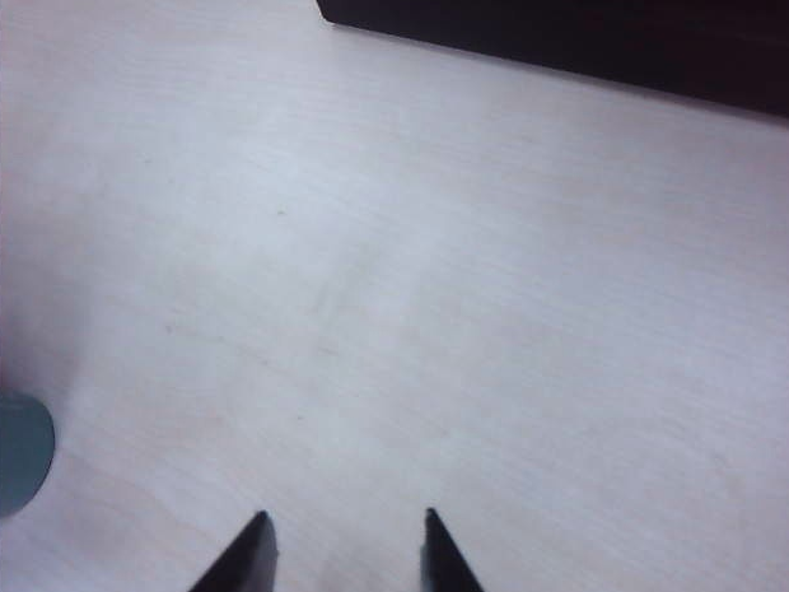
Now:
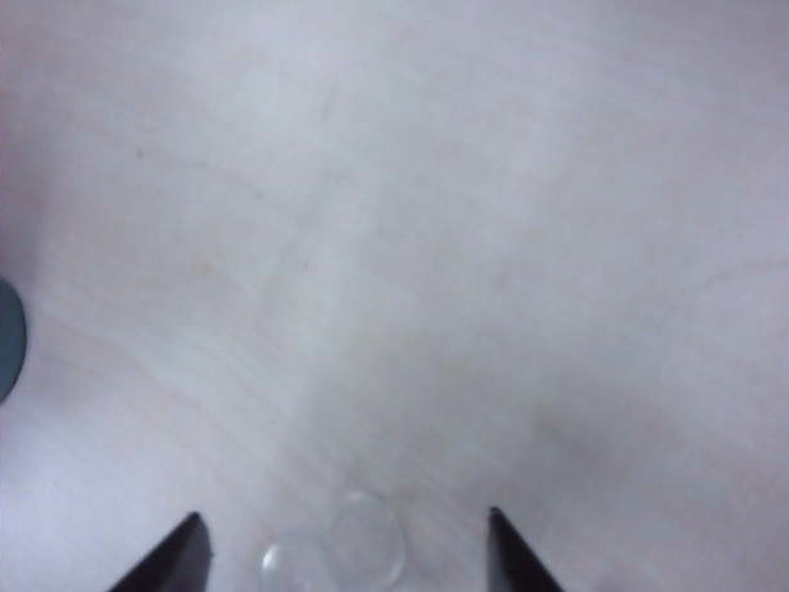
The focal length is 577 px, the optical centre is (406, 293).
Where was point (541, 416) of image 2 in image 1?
[476, 538]
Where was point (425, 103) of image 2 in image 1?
[393, 305]
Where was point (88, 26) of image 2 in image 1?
[131, 227]
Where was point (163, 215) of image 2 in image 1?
[185, 378]
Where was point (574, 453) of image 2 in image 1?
[500, 566]
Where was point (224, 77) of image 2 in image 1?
[242, 275]
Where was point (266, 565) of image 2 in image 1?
out of view
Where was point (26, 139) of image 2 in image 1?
[67, 310]
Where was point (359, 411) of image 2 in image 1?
[339, 537]
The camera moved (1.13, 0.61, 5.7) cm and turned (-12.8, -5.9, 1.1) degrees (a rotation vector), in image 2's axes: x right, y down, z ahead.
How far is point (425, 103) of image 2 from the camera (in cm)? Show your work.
Match in image 1: (393, 305)
Lens distortion: small
Without the rotation = (393, 305) rotated by (12.8, 5.9, -1.1) degrees = (452, 174)
Shift in y = 174 - 103 = 71 px
Pixels from centre = 174 - 293 = -119 px
Depth = (focal length * move down - pixels from centre * move ahead) / shift = (577 * 0.61 - (-119) * 5.7) / 71 = (351.97 - (-678.3)) / 71 = 1030.27 / 71 = 14.5 cm
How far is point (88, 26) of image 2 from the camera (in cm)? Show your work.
Match in image 1: (131, 227)
Lens distortion: small
Without the rotation = (131, 227) rotated by (12.8, 5.9, -1.1) degrees = (187, 101)
Shift in x = 187 - 88 = 99 px
Pixels from centre = 187 - 406 = -219 px
Depth = (focal length * move right - pixels from centre * move ahead) / shift = (577 * 1.13 - (-219) * 5.7) / 99 = (652.01 - (-1248.3)) / 99 = 1900.31 / 99 = 19.2 cm
